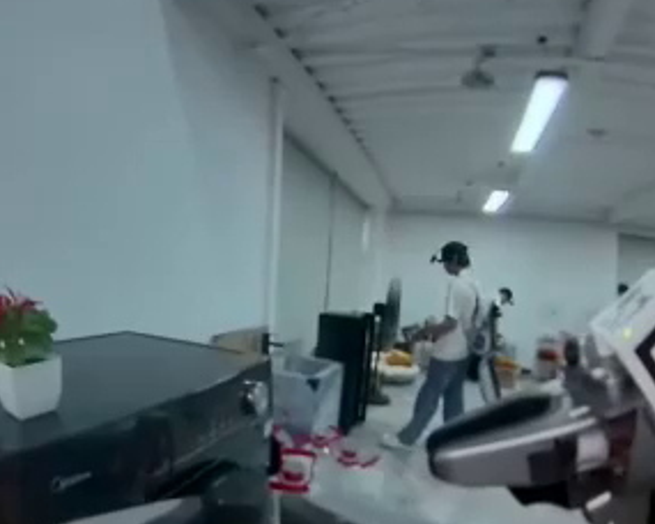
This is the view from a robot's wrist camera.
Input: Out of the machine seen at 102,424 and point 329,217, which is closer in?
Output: The machine seen at 102,424.
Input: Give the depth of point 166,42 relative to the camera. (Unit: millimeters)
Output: 1323 mm.
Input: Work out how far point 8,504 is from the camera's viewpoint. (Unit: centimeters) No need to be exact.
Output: 18 cm.
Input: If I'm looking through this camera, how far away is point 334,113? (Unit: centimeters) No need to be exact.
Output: 305 cm.
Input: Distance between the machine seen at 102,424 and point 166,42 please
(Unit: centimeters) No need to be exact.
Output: 161 cm.
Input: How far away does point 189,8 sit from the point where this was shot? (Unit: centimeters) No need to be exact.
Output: 145 cm.
